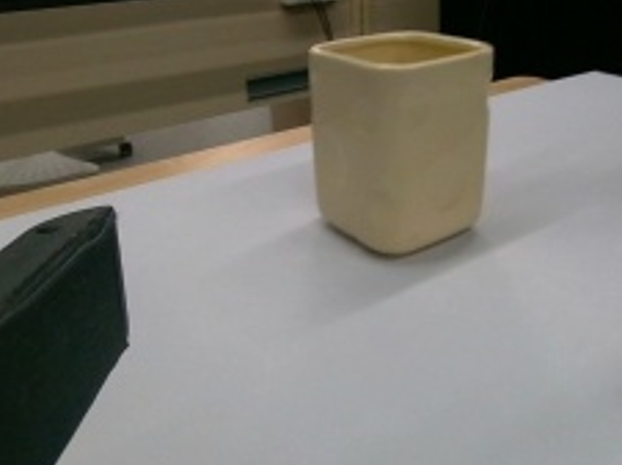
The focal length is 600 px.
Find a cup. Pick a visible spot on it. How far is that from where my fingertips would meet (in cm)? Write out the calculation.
Where the fingertips would meet: pixel (387, 232), depth ≈ 11.4 cm
Cup: pixel (397, 81), depth ≈ 28.9 cm
Ahead = object depth − fingertip depth = 28.9 − 11.4 = 17.5 cm
Right of the fingertips ≈ 2.0 cm
Down from the fingertips ≈ -6.1 cm
Total distance = √(ahead² + right² + down²) = √(17.5² + 2.0² + (-6.1)²) = 18.6 cm
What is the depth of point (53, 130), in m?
1.394
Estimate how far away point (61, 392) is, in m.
0.075
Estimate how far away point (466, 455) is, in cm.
21.3
